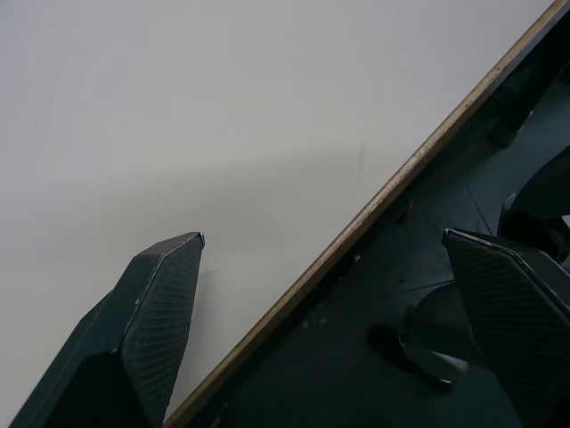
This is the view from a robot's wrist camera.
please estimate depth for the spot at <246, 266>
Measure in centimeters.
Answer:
About 10.6 centimeters.
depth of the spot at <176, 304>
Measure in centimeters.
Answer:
About 7.7 centimeters.
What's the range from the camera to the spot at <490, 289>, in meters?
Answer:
About 0.077 meters.
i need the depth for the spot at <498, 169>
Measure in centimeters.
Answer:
About 88.1 centimeters.
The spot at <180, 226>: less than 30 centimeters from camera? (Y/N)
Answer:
Y.
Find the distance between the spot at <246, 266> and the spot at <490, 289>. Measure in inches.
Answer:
About 2.5 inches.
